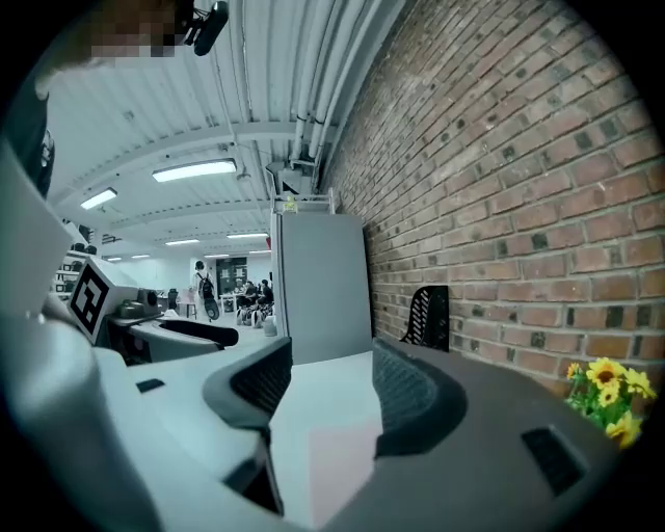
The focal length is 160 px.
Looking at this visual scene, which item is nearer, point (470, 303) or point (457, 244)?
point (470, 303)

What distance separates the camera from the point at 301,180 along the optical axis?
2075mm

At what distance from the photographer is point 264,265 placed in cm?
438.6

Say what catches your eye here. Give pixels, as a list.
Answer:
- folder [339, 457]

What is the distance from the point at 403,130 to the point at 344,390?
1088 mm

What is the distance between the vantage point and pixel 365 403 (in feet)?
1.170

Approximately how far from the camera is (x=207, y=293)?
108.49 inches

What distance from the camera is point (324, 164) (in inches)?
78.47

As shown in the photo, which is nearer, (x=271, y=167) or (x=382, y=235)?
(x=382, y=235)

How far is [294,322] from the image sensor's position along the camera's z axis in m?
0.790

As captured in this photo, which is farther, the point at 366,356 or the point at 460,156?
the point at 366,356

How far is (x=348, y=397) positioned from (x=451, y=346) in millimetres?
398

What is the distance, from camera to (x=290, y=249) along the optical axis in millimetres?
823

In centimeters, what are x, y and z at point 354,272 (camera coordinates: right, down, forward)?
(13.5, 4.9, 90.8)

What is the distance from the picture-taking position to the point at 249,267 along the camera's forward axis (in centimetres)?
427.8

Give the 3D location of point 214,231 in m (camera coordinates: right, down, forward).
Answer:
(-3.304, -0.938, 3.782)

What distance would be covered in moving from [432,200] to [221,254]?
476.7 cm

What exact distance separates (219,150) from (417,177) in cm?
234.7
